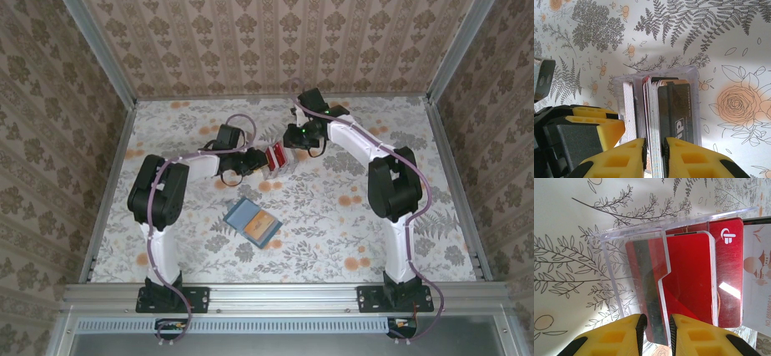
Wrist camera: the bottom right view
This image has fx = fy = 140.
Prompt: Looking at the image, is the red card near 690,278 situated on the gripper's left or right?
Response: right

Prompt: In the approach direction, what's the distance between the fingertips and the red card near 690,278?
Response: about 0.005 metres

